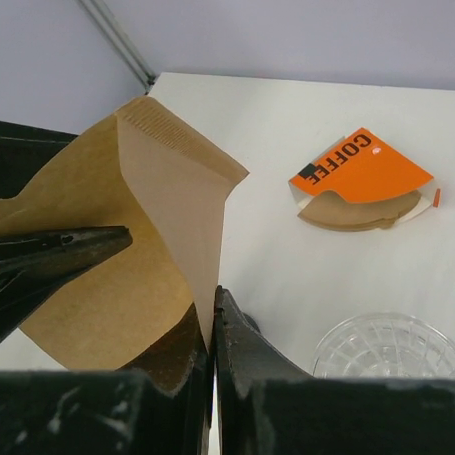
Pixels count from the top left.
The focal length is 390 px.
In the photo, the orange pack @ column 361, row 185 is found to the right of the gripper.
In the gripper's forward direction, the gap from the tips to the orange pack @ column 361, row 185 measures 29 centimeters.
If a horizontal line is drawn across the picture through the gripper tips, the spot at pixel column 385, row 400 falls below it.
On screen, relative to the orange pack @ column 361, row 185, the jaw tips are lower.
